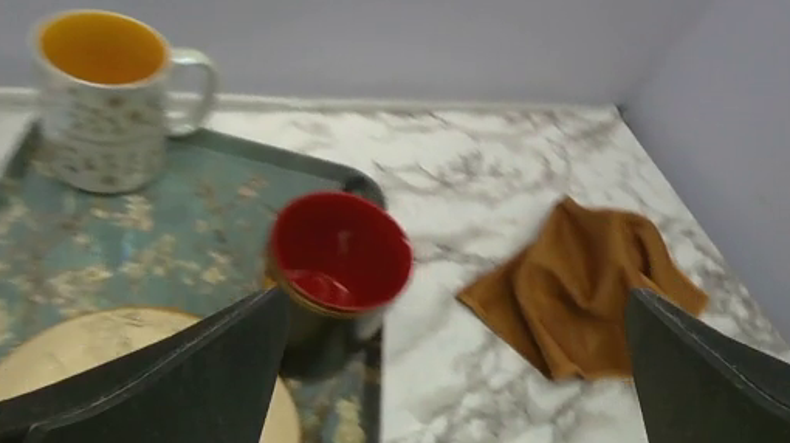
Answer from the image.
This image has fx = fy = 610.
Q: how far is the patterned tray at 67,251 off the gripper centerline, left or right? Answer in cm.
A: 30.7 to the left
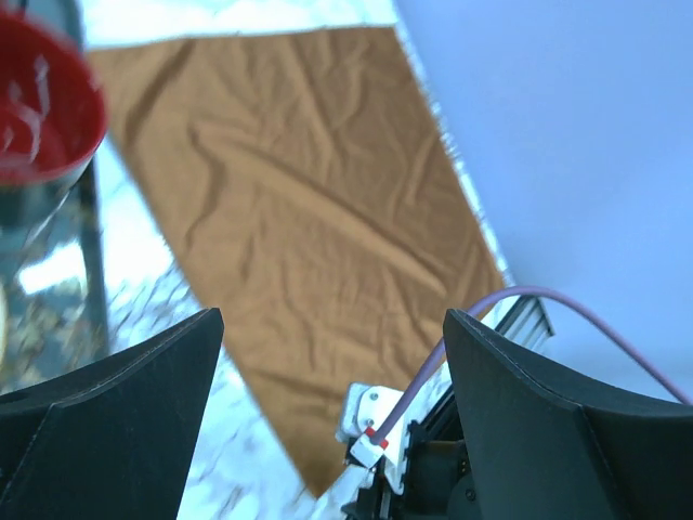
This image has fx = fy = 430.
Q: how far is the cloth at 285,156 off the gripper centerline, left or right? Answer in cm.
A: 6.7 to the left
